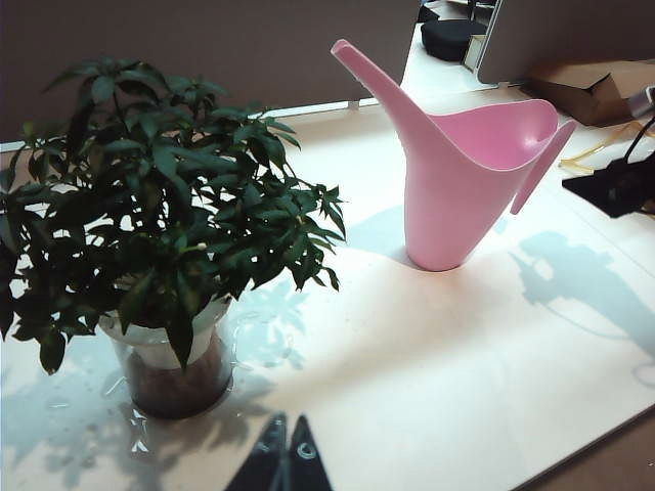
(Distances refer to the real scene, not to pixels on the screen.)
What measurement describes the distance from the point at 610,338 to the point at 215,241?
55.1cm

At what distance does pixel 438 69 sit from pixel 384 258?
0.71 meters

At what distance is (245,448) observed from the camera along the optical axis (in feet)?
1.45

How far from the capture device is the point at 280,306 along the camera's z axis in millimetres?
565

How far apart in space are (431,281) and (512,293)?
11.1 centimetres

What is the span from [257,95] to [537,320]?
1.935 feet

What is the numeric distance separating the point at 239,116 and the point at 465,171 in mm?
274

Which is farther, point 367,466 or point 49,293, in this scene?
point 367,466

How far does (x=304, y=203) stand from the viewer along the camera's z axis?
0.29 meters

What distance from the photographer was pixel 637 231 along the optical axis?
2.517 feet

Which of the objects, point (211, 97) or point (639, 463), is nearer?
point (211, 97)

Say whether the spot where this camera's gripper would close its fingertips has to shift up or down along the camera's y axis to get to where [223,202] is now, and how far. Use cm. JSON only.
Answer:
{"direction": "up", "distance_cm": 6.5}

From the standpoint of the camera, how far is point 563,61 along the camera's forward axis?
1.10m

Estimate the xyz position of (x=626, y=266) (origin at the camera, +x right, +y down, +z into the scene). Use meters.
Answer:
(0.435, 0.030, 0.700)

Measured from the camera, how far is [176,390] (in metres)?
0.43

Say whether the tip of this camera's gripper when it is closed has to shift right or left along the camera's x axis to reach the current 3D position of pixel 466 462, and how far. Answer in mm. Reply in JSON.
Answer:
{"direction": "right", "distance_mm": 136}

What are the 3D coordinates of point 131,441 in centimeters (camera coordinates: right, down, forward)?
(-19.0, 18.0, 43.3)

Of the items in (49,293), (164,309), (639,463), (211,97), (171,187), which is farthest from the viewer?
(639,463)

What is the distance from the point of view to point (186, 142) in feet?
0.91

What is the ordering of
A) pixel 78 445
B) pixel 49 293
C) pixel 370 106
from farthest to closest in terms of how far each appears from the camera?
pixel 370 106
pixel 78 445
pixel 49 293

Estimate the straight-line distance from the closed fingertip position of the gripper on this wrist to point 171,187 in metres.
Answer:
0.17

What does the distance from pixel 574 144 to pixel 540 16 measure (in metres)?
0.29

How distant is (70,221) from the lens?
0.855ft

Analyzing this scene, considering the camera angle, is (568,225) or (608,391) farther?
(568,225)

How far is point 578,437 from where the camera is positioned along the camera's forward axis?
1.610ft

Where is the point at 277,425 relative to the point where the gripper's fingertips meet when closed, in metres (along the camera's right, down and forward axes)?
(-0.048, 0.139, 0.366)

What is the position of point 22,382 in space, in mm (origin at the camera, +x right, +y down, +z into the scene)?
(-310, 134, 460)
